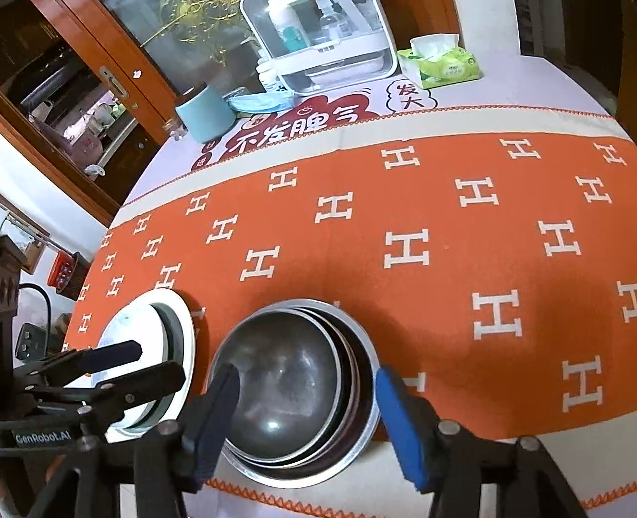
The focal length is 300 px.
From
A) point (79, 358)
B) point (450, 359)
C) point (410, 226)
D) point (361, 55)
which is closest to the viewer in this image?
point (79, 358)

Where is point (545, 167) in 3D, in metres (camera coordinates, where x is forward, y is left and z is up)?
(0.283, -0.291, 0.127)

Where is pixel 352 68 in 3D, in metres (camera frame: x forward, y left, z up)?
(0.520, -0.073, 0.401)

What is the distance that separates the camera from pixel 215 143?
2.059ft

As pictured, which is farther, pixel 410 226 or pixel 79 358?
pixel 410 226

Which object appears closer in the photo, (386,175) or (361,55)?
(386,175)

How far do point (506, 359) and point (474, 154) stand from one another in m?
0.263

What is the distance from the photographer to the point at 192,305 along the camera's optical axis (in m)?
0.362

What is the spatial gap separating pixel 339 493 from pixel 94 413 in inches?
7.94

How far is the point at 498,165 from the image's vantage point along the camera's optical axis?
0.311 m

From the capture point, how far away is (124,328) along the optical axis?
36.0 centimetres

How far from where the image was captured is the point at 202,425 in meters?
0.075

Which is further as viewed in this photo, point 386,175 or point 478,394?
point 386,175

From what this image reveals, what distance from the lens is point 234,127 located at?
0.641 metres

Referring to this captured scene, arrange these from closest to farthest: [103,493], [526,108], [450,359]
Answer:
1. [103,493]
2. [450,359]
3. [526,108]

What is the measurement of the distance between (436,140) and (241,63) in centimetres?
63.0

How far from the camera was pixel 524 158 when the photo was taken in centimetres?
30.2

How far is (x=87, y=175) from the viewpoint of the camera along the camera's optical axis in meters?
1.111

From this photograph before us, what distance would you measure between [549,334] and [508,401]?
0.237 feet

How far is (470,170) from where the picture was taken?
32.2cm

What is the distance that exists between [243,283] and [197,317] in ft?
0.253

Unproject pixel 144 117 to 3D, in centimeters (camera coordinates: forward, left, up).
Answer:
(81.3, 59.4, 51.5)

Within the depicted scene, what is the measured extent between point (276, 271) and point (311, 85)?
0.473 metres
